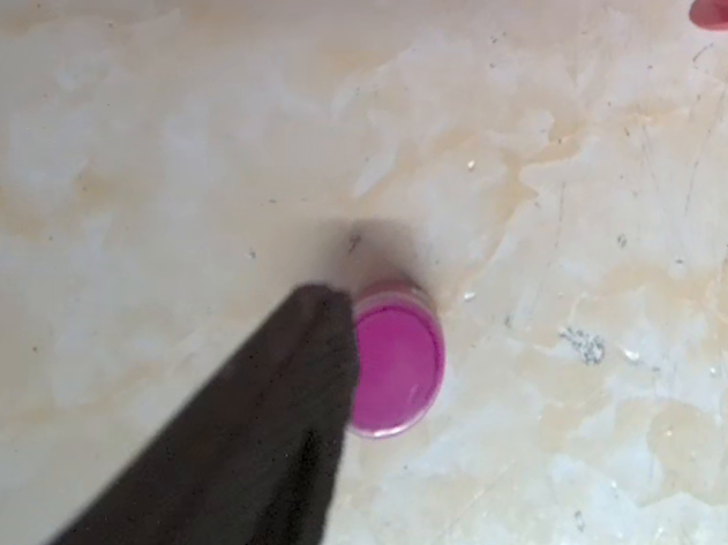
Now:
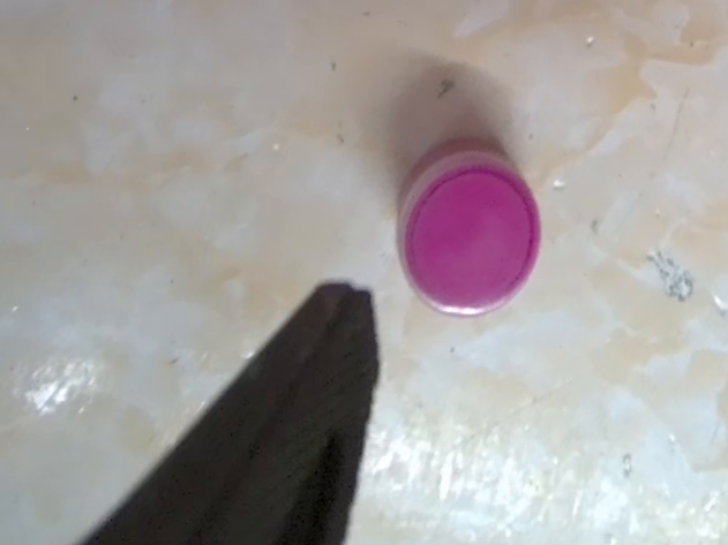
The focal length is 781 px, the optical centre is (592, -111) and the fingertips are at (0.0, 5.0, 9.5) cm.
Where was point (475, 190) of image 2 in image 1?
[379, 328]
